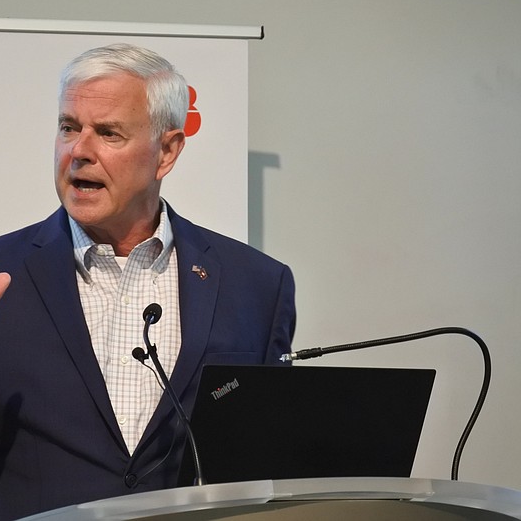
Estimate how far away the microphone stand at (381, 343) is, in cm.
362.4
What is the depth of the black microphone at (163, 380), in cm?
362.3
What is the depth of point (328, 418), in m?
3.589
